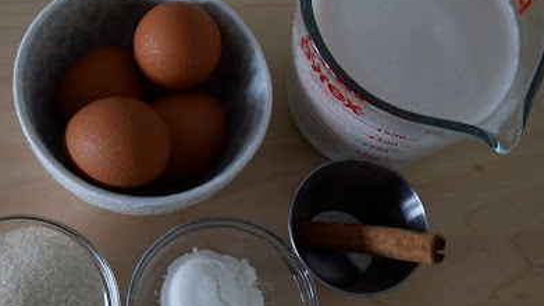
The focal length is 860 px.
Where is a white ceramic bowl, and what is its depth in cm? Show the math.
Location: (116, 25)
Opposite edges: (21, 42), (266, 128)
Span in pixels = sqrt((266 - 21)^2 + (128 - 42)^2) = 260 px
Physical span ≈ 14.0 cm
Distance = focal length * physical span / span in pixels = 860 * 14.0 / 260 = 46.3 cm
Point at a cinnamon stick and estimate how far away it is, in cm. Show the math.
Location: (372, 241)
Opposite edges: (294, 231), (444, 251)
Span in pixels = sqrt((444 - 294)^2 + (251 - 231)^2) = 151 px
Physical span ≈ 8.0 cm
Distance = focal length * physical span / span in pixels = 860 * 8.0 / 151 = 45.6 cm
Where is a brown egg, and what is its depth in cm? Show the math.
Location: (118, 142)
Opposite edges: (64, 131), (169, 153)
Span in pixels = sqrt((169 - 64)^2 + (153 - 131)^2) = 107 px
Physical span ≈ 5.3 cm
Distance = focal length * physical span / span in pixels = 860 * 5.3 / 107 = 42.6 cm
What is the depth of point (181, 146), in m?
0.458
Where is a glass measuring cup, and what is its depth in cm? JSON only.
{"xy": [345, 93], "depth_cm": 42.1}
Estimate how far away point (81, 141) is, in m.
0.427
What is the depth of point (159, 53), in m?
0.447
